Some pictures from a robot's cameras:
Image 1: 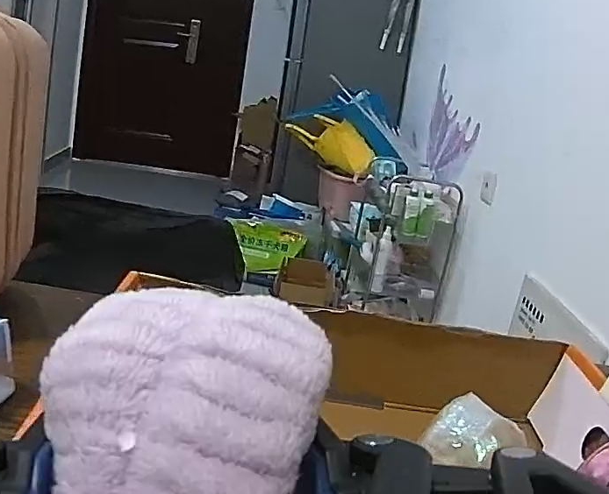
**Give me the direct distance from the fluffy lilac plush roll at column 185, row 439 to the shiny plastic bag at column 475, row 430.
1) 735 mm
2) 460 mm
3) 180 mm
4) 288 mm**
4

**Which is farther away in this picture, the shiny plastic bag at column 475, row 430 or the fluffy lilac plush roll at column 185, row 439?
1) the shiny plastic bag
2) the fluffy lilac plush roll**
1

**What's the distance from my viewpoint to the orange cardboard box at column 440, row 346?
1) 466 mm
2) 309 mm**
1

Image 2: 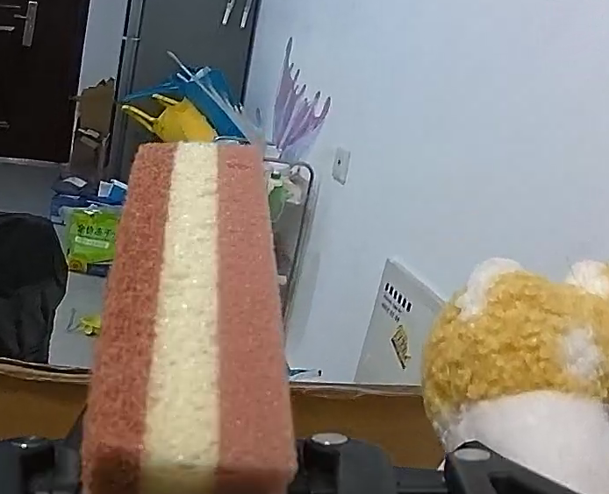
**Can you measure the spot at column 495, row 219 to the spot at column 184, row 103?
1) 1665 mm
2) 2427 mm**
1

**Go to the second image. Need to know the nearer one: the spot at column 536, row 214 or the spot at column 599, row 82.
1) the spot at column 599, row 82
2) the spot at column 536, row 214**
1

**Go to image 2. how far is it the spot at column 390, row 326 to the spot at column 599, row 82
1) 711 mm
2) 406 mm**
1

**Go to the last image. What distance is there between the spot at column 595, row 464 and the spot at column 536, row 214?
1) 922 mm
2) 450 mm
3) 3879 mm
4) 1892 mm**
1

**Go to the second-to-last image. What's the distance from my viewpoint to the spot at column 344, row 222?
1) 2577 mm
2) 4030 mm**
1

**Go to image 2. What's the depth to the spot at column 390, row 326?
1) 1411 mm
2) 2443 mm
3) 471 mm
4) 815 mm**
1

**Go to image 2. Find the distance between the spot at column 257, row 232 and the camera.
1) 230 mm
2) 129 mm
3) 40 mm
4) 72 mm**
2

